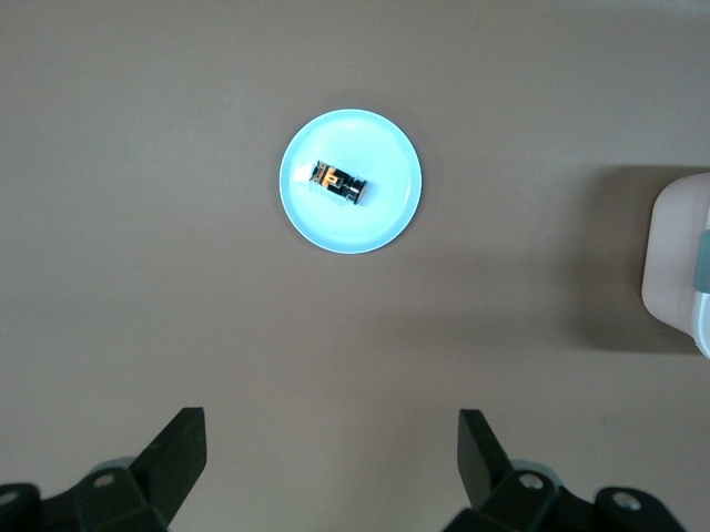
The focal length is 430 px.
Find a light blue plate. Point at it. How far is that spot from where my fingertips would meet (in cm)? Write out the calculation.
Where the fingertips would meet: pixel (331, 433), depth ≈ 16.4 cm
Light blue plate: pixel (356, 141), depth ≈ 56.5 cm
Ahead = object depth - fingertip depth = 56.5 - 16.4 = 40.1 cm
Right of the fingertips ≈ 0.8 cm
Down from the fingertips ≈ -23.3 cm
Distance = sqrt(ahead^2 + right^2 + down^2) = sqrt(40.1^2 + 0.8^2 + (-23.3)^2) = 46.4 cm
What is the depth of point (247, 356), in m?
0.617
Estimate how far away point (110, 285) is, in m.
0.605
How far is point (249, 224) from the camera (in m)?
0.589
